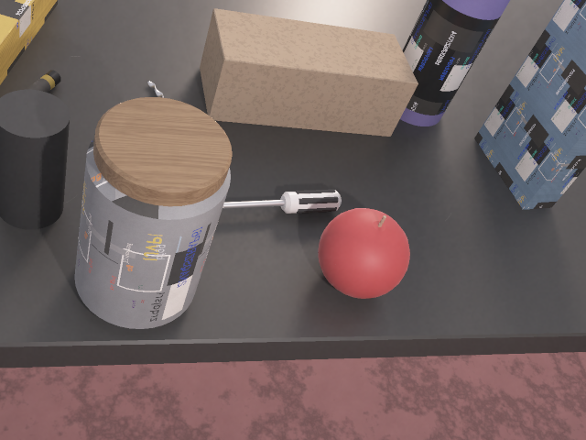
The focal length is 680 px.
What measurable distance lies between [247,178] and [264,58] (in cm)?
10.3

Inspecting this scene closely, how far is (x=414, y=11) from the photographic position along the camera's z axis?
0.855m

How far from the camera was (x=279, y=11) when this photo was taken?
0.763 m

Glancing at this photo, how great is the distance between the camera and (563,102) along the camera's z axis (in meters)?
0.599

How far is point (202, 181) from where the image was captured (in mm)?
360

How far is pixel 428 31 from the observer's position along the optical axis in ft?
2.063

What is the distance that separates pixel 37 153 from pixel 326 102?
0.915 feet

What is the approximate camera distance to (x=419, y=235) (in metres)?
0.585

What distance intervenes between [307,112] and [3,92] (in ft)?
0.855

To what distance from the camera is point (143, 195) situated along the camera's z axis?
0.353 metres

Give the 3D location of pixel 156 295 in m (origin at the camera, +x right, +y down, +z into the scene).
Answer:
(-0.084, 0.046, 0.414)

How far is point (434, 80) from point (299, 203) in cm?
20.6

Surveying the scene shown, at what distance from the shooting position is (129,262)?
388 millimetres

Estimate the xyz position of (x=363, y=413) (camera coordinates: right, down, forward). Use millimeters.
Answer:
(153, 425, 1499)

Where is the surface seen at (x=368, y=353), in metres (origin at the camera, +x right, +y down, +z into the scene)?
(0.057, 0.100, 0.514)

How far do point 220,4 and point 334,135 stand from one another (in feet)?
0.710

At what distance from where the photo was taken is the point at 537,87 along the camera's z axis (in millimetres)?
624
